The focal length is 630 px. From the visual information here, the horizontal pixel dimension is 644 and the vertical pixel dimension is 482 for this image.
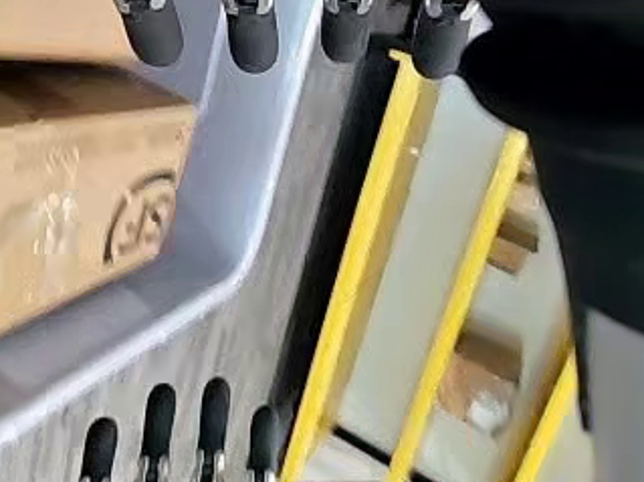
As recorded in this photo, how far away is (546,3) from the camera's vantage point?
0.179ft

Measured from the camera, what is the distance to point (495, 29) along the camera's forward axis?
2.62 inches

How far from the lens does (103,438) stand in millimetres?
272

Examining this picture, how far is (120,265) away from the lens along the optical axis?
1.473 ft

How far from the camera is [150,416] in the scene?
274 millimetres

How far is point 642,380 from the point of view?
6.8 cm

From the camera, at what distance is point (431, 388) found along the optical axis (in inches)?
61.15

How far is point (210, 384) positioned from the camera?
28.9cm

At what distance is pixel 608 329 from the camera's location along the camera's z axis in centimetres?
6.9
